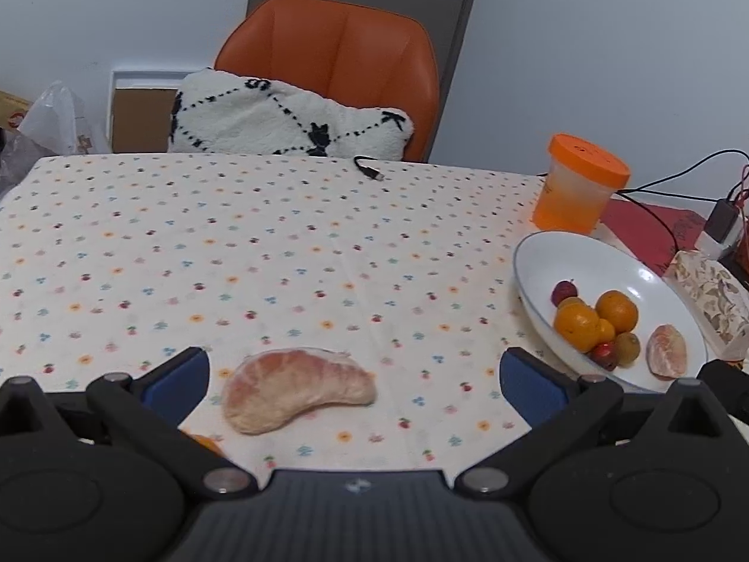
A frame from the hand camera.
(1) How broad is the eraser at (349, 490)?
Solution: Not in frame.
